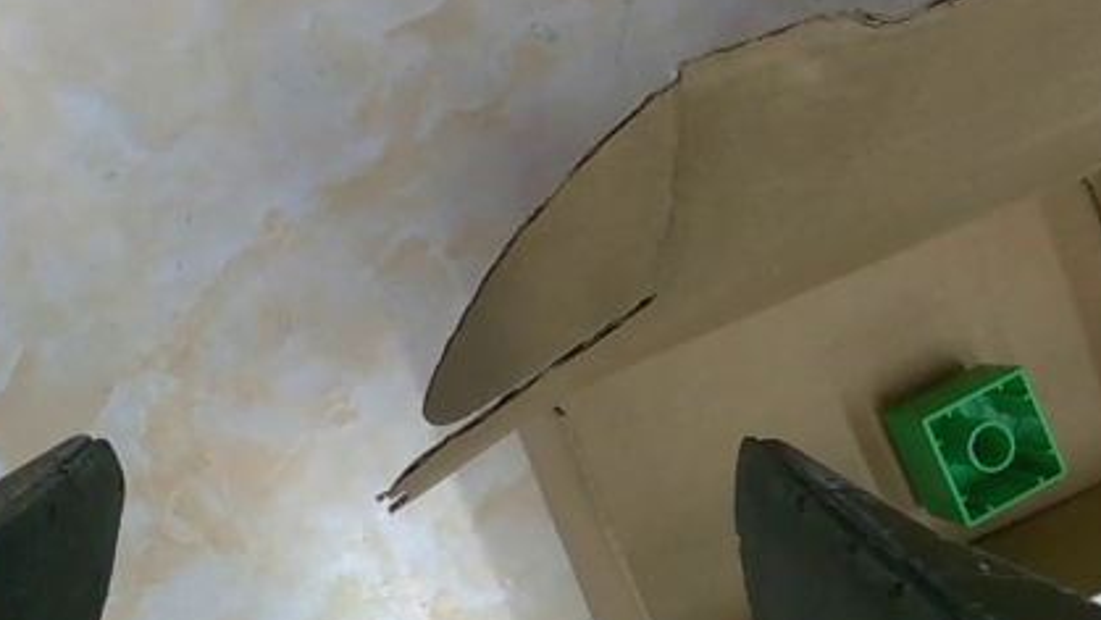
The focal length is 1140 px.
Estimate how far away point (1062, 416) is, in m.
0.319
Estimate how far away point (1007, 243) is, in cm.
31.6
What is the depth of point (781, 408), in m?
0.310
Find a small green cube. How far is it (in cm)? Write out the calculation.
Location: (973, 440)
Endpoints: (908, 477), (1041, 415)
Size in the image = sqrt((1041 - 908)^2 + (477 - 415)^2) = 147 px
Actual size ≈ 3.8 cm
Depth = focal length * actual size / size in the image = 1140 * 3.8 / 147 = 29.5 cm
